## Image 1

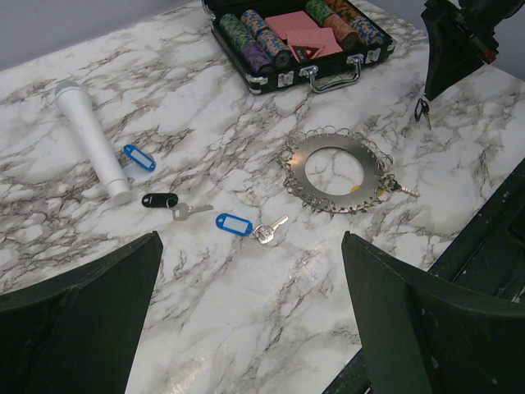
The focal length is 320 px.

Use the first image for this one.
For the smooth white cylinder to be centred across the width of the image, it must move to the right.
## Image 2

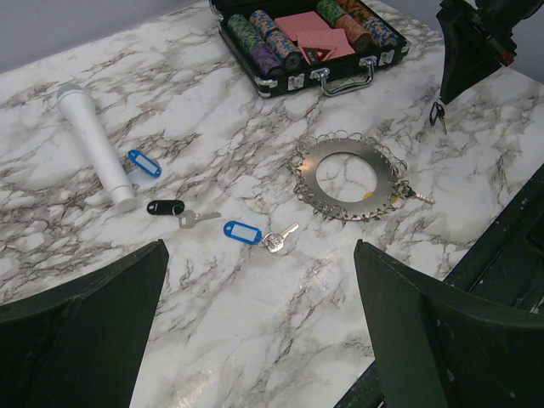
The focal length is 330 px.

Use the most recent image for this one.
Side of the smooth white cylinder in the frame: left.
